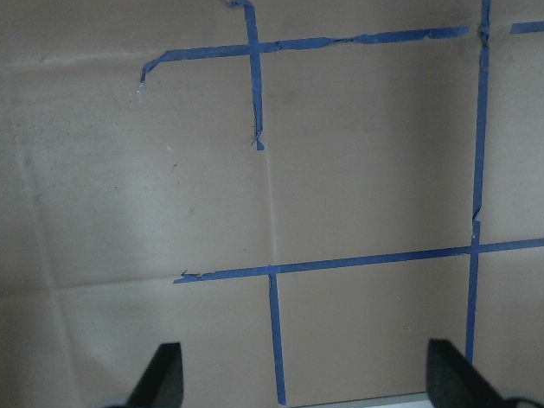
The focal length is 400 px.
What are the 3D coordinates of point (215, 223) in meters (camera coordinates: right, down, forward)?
(-0.063, 0.022, 0.447)

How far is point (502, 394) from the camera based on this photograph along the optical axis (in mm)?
529

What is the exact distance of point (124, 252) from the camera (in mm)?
451

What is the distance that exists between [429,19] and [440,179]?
0.549 ft

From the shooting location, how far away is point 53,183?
1.401ft

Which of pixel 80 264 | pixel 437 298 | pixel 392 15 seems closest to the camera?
pixel 392 15

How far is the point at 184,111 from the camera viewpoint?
415mm

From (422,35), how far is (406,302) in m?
0.301

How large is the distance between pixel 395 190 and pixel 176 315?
292mm

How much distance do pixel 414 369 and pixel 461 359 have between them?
435 mm

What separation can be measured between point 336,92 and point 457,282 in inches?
10.57

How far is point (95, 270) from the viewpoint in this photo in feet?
1.490

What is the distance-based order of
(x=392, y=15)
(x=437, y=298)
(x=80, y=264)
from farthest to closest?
(x=437, y=298) → (x=80, y=264) → (x=392, y=15)

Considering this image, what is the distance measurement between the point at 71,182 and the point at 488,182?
457mm

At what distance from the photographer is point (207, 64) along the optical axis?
0.405 metres

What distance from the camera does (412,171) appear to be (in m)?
0.444

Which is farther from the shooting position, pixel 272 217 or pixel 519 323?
pixel 519 323

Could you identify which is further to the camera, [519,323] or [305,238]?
[519,323]

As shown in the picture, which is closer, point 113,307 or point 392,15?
point 392,15

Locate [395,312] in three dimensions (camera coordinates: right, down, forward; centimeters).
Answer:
(15.0, 13.2, 48.8)

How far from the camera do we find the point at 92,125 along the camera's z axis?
414 millimetres

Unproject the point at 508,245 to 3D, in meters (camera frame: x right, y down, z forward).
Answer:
(0.279, 0.049, 0.473)

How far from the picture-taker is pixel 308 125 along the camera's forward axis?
0.426 meters
